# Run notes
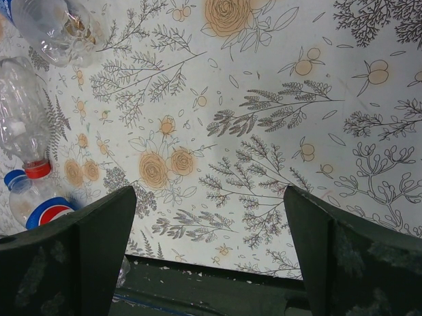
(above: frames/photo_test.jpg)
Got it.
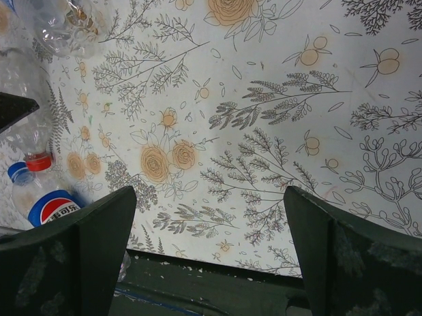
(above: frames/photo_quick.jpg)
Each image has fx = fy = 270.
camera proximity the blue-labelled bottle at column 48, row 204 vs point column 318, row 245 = Point column 318, row 245
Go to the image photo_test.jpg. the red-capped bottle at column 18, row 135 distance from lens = 32.8cm
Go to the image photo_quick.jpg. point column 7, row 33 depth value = 37.4cm
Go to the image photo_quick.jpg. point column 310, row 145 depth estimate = 19.6cm
